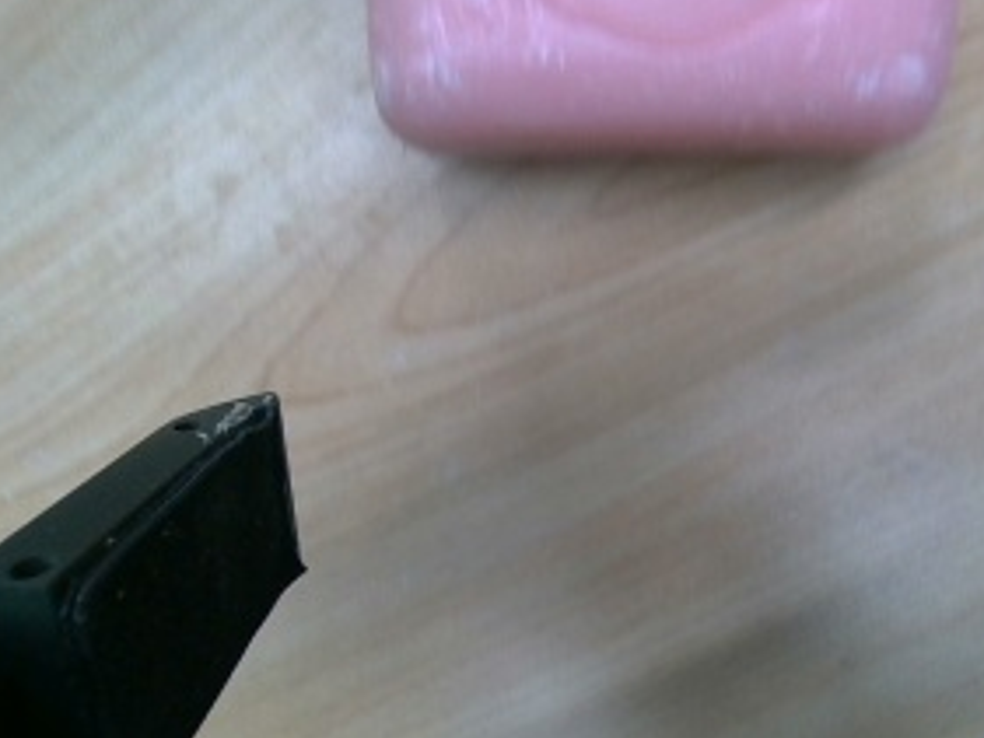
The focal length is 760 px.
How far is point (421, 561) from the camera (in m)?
0.143
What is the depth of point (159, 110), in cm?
12.6
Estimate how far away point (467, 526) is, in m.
0.141
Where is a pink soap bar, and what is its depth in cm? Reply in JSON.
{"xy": [513, 68], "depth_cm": 9.5}
